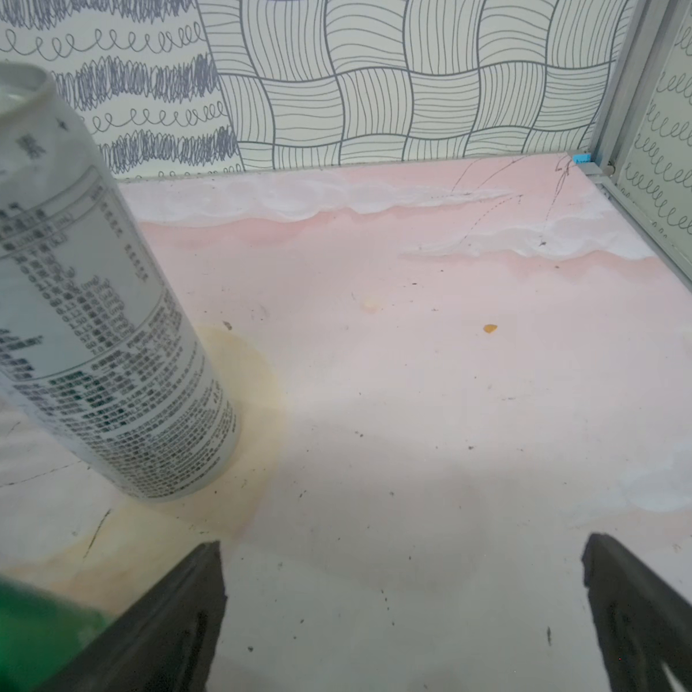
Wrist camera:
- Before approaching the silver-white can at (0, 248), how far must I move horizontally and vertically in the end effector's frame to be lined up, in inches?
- Go 3.5 in left and 2.6 in up.
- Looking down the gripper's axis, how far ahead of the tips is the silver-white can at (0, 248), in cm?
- Looks like 2.1 cm.
